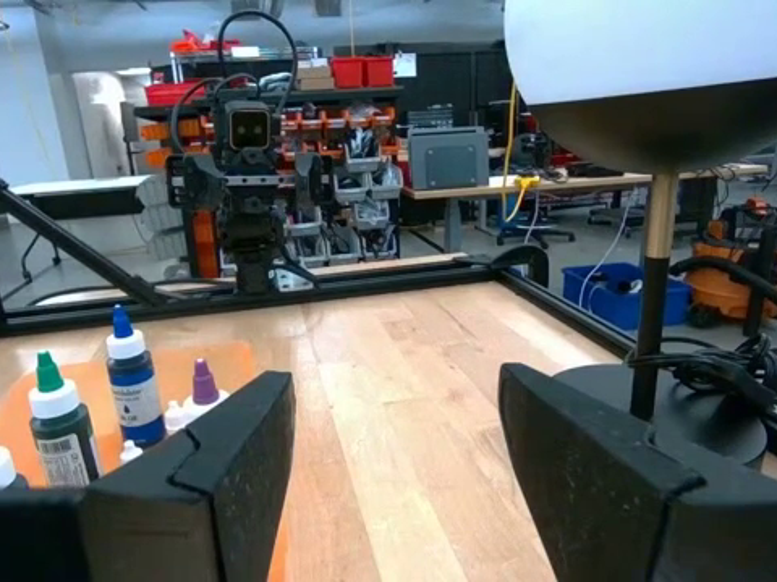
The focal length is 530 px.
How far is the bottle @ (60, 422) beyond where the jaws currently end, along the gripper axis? Still 16.7 centimetres.
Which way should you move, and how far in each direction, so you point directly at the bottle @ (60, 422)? That's 18.3 centimetres left and 12.6 centimetres down.
